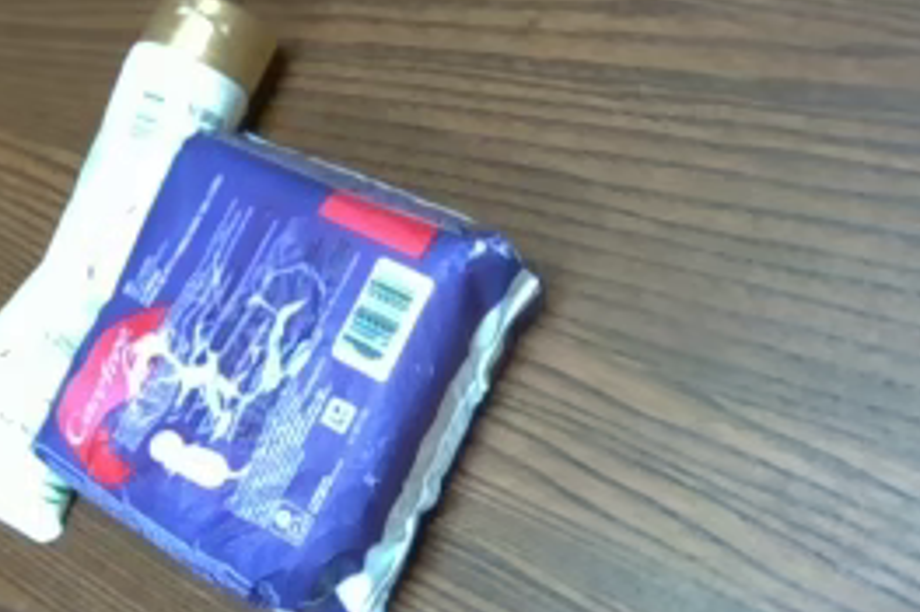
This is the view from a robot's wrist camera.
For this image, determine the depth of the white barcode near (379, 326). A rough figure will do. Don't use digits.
thirteen inches
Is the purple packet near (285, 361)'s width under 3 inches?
no
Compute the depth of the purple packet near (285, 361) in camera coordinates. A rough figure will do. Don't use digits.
thirteen inches
